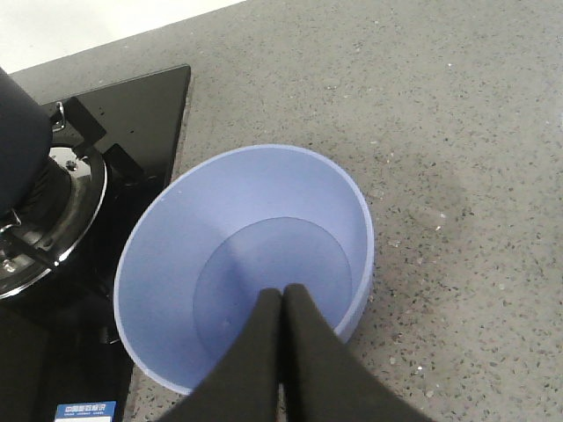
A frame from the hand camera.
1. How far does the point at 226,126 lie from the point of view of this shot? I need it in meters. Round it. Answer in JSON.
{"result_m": 0.41}
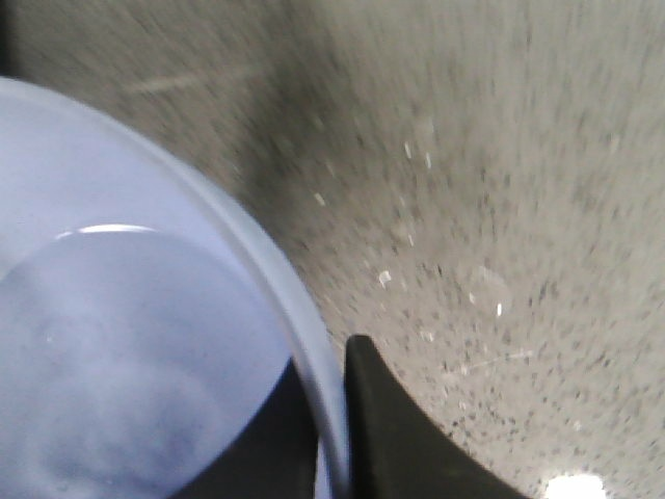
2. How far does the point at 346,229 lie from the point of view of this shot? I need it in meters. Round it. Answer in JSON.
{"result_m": 0.22}
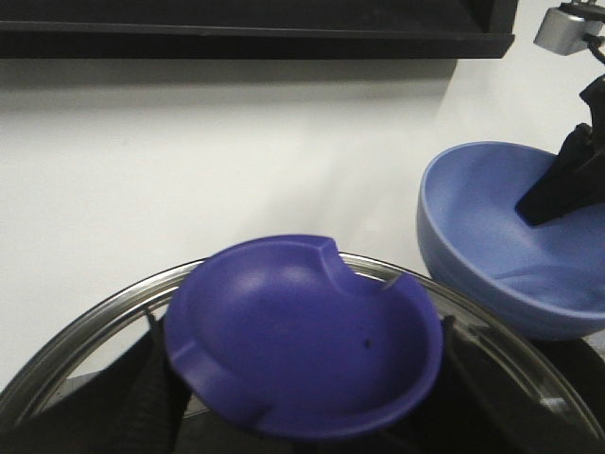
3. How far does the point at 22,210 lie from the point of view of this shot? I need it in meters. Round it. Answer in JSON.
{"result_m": 0.40}
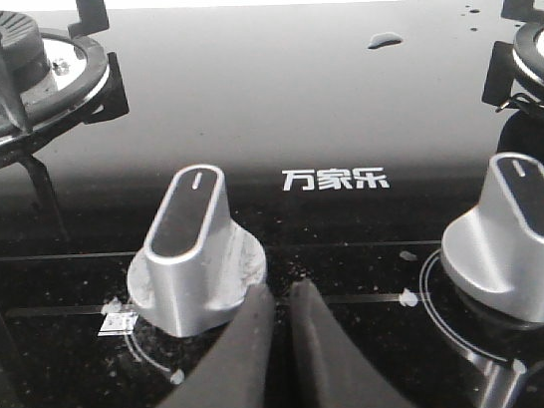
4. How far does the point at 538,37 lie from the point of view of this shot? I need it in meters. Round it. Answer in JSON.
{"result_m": 0.32}
